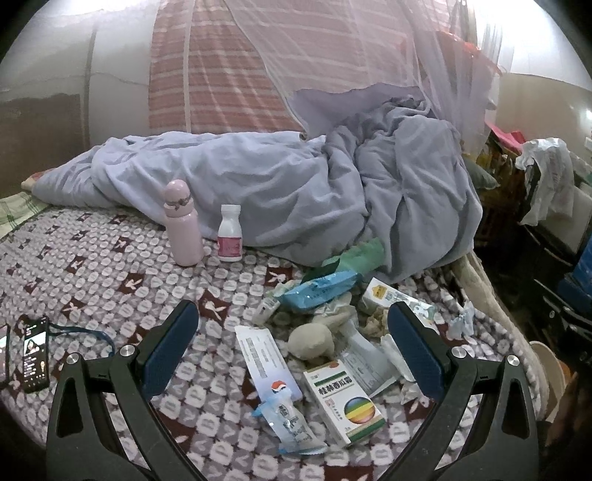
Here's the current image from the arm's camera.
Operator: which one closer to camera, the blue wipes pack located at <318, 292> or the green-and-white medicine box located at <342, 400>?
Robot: green-and-white medicine box
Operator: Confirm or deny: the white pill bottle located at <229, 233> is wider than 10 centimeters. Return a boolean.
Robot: False
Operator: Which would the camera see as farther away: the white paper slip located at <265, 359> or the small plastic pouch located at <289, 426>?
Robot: white paper slip
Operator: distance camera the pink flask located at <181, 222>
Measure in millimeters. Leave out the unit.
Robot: 373
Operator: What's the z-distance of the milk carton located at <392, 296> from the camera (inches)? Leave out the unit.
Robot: 12.3
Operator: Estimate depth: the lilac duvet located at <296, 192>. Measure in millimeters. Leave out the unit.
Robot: 385
